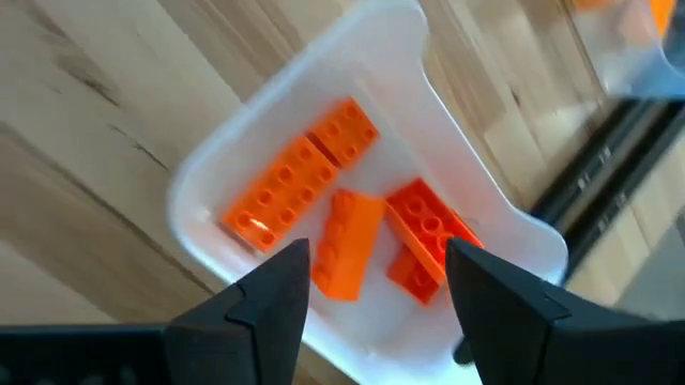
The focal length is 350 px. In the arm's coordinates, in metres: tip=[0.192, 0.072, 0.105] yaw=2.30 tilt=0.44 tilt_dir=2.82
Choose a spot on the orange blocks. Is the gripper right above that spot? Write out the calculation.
Orange blocks: at (284, 186)
Spot straight below the gripper: (304, 204)
Gap right in the image ~ -0.011 m
Gap up in the image ~ 0.011 m
Image right, in the arm's axes = (cos(yaw), sin(yaw)) = (cos(2.30), sin(2.30)) = (-0.666, 0.746)
Image up, in the arm's axes = (-sin(yaw), cos(yaw)) = (-0.746, -0.666)
Move = gap right * image right + gap up * image up = -0.011 * (-0.666, 0.746) + 0.011 * (-0.746, -0.666) = (-0.001, -0.016) m
New position = tip + move = (0.192, 0.072) + (-0.001, -0.016) = (0.191, 0.056) m
Length of the move = sqrt((-0.001)**2 + (-0.016)**2) = 0.016 m
Lined up (within 0.02 m)? 0.016 < 0.02, so yes
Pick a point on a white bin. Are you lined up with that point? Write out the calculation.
White bin: at (439, 140)
Spot straight below the gripper: (304, 204)
Gap right in the image ~ 0.100 m
Gap up in the image ~ 0.037 m
Image right, in the arm's axes = (cos(yaw), sin(yaw)) = (cos(2.30), sin(2.30)) = (-0.666, 0.746)
Image up, in the arm's axes = (-sin(yaw), cos(yaw)) = (-0.746, -0.666)
Move = gap right * image right + gap up * image up = 0.100 * (-0.666, 0.746) + 0.037 * (-0.746, -0.666) = (-0.094, 0.050) m
New position = tip + move = (0.192, 0.072) + (-0.094, 0.050) = (0.098, 0.122) m
Length of the move = sqrt((-0.094)**2 + 0.050**2) = 0.106 m
Lined up (within 0.02 m)? 0.106 >= 0.02, so no
